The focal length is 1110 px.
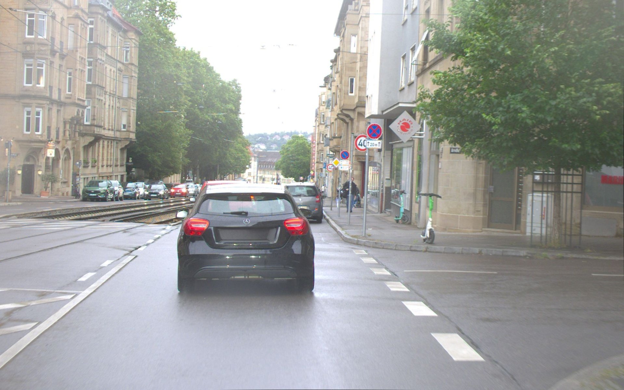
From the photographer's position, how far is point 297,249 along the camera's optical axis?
13617mm

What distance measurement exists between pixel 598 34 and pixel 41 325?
1605cm

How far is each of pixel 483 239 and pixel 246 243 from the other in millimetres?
14766

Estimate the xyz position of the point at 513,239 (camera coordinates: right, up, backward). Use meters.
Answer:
(4.98, -1.18, -27.32)

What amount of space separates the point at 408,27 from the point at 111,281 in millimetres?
34026

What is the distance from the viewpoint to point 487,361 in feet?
29.3

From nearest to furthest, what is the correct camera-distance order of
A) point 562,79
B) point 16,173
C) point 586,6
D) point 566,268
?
point 566,268, point 562,79, point 586,6, point 16,173

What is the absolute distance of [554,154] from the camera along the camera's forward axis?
23.6 m

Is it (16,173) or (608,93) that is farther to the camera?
(16,173)

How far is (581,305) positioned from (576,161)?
11.2m

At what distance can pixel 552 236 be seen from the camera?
79.5ft

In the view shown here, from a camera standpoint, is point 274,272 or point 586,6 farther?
point 586,6

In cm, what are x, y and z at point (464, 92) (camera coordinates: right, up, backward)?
(333, 211, -2404)

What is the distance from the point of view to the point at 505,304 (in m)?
13.0

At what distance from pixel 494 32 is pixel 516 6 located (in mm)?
926

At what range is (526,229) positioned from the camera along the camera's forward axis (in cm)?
3062

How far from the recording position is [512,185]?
1227 inches

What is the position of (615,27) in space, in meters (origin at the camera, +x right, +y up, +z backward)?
(6.67, 3.54, -24.29)

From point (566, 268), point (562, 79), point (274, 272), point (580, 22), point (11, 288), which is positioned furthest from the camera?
point (580, 22)

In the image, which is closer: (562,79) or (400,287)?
(400,287)

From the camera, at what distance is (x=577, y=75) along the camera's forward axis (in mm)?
22810

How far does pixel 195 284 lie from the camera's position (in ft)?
44.8

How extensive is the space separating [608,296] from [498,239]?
13.7 metres
